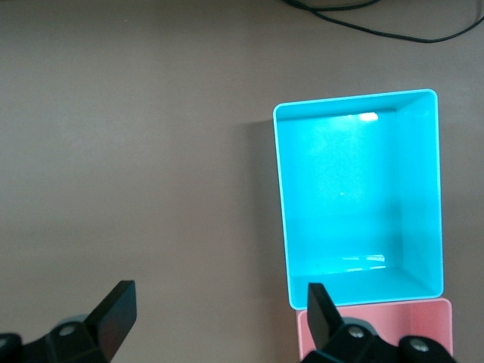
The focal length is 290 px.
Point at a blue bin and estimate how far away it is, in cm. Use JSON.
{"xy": [358, 155], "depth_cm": 52.6}
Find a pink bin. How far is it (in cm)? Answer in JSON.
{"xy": [426, 318], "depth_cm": 51.6}
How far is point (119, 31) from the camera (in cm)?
52.1
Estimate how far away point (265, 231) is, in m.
0.549
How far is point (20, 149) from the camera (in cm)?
54.5
